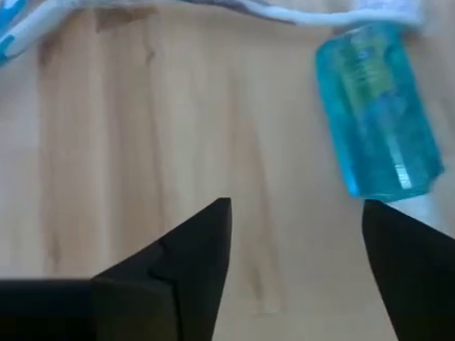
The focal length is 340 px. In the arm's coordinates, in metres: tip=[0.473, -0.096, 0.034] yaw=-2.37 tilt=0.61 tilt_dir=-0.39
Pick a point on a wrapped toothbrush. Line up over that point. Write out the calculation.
Wrapped toothbrush: at (243, 3)
Spot straight below the gripper: (314, 214)
Offset right in the image ≈ -0.032 m
Offset up in the image ≈ 0.104 m
Image right, in the arm's axes = (cos(yaw), sin(yaw)) = (cos(-2.37), sin(-2.37)) = (-0.717, -0.697)
Image up, in the arm's axes = (-sin(yaw), cos(yaw)) = (0.697, -0.717)
Move = offset right × image right + offset up × image up = -0.032 × (-0.717, -0.697) + 0.104 × (0.697, -0.717) = (0.095, -0.052) m
New position = tip + move = (0.473, -0.096) + (0.095, -0.052) = (0.568, -0.148) m
Length of the move = √(0.095² + (-0.052)²) = 0.108 m
Lined up already (within 0.02 m)? 0.108 ≥ 0.02, so no
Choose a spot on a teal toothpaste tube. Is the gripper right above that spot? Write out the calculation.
Teal toothpaste tube: at (378, 122)
Spot straight below the gripper: (314, 214)
Offset right in the image ≈ 0.028 m
Offset up in the image ≈ 0.034 m
Image right, in the arm's axes = (cos(yaw), sin(yaw)) = (cos(-2.37), sin(-2.37)) = (-0.717, -0.697)
Image up, in the arm's axes = (-sin(yaw), cos(yaw)) = (0.697, -0.717)
Move = offset right × image right + offset up × image up = 0.028 × (-0.717, -0.697) + 0.034 × (0.697, -0.717) = (0.004, -0.044) m
New position = tip + move = (0.473, -0.096) + (0.004, -0.044) = (0.477, -0.140) m
Length of the move = √(0.004² + (-0.044)²) = 0.044 m
Lined up (within 0.02 m)? 0.044 ≥ 0.02, so no
